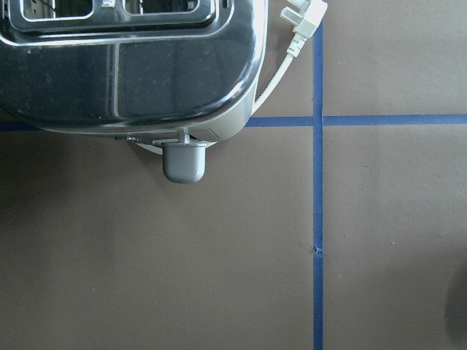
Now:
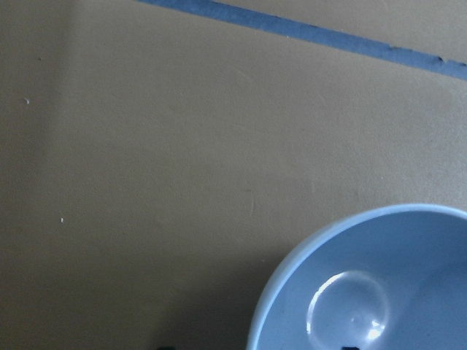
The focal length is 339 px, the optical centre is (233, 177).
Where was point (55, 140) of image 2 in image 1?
[382, 204]
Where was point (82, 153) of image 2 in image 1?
[396, 208]
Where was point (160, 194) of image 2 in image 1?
[438, 221]
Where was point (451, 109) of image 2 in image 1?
out of view
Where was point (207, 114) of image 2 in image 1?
[455, 174]
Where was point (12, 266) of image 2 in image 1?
[374, 269]
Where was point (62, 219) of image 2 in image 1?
[393, 243]
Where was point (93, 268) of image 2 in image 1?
[412, 264]
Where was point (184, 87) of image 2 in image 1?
[441, 163]
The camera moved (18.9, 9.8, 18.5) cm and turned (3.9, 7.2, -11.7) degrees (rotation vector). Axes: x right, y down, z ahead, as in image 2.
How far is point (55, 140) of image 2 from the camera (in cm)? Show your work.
Same point in image 1: (382, 204)
Lens distortion: small
Corrected for the turn = (382, 204) rotated by (-3.9, -7.2, 11.7) degrees = (325, 250)
Shift in x = 325 - 55 = 270 px
Pixels from centre = 325 - 233 = 92 px
Depth = (focal length × move right - pixels from centre × move ahead) / shift = (339 × 18.9 - 92 × 18.5) / 270 = (6407.1 - 1702) / 270 = 4705.1 / 270 = 17.4 cm
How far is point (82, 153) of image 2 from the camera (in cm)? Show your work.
Same point in image 1: (396, 208)
Lens distortion: small
Corrected for the turn = (396, 208) rotated by (-3.9, -7.2, 11.7) degrees = (337, 256)
Shift in x = 337 - 82 = 255 px
Pixels from centre = 337 - 233 = 104 px
Depth = (focal length × move right - pixels from centre × move ahead) / shift = (339 × 18.9 - 104 × 18.5) / 255 = (6407.1 - 1924) / 255 = 4483.1 / 255 = 17.6 cm
